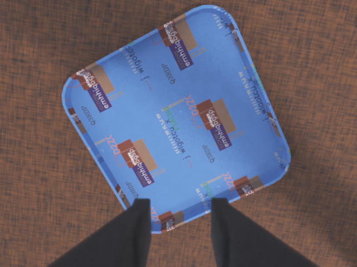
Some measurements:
**Question:** What is the current distance between the fingertips and the tray seen at column 179, row 118, in centimetres? No need to be exact. Number only.
**Answer:** 19

